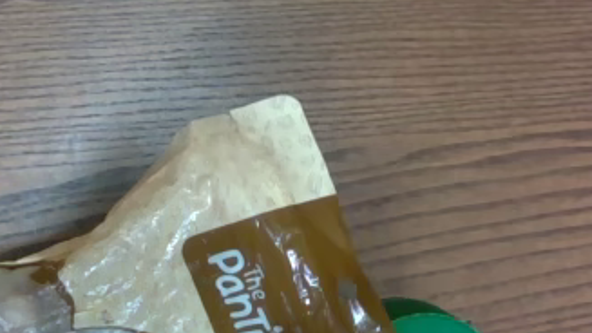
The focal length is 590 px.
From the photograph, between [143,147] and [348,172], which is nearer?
[143,147]

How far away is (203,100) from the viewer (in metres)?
0.278

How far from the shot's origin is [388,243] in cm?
30.0

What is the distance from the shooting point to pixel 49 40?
26.0 cm

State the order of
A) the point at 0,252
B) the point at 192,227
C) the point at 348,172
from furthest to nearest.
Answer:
the point at 348,172
the point at 0,252
the point at 192,227

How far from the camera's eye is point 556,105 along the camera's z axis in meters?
0.323

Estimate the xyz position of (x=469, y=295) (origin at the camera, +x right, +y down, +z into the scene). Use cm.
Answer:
(8.7, 6.6, 31.1)

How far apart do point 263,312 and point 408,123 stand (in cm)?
13.7

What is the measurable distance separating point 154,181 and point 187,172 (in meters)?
0.013

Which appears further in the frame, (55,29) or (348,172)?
(348,172)

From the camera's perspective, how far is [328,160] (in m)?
0.292

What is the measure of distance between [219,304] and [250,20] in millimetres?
141

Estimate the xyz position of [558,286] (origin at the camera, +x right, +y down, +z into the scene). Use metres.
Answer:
(0.135, 0.063, 0.323)

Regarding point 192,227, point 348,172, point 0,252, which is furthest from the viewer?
point 348,172

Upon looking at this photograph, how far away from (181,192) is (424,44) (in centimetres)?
16.0

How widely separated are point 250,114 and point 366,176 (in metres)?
0.093

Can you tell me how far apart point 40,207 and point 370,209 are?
15.8cm

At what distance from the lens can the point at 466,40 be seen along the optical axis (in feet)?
1.021

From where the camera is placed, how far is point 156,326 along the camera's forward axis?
21.5 centimetres

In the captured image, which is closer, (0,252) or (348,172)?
(0,252)

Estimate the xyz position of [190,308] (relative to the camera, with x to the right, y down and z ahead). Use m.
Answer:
(-0.039, 0.053, 0.213)

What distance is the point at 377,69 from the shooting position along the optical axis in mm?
299

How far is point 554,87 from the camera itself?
12.73 inches
